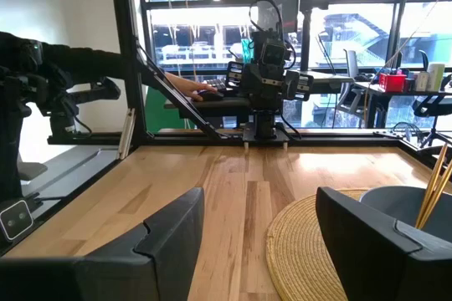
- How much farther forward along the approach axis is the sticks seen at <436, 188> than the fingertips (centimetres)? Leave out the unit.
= 20.9
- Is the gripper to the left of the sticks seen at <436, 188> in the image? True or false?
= True
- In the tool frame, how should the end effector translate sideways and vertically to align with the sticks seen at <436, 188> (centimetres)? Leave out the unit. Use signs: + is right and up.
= (24.2, -10.9)
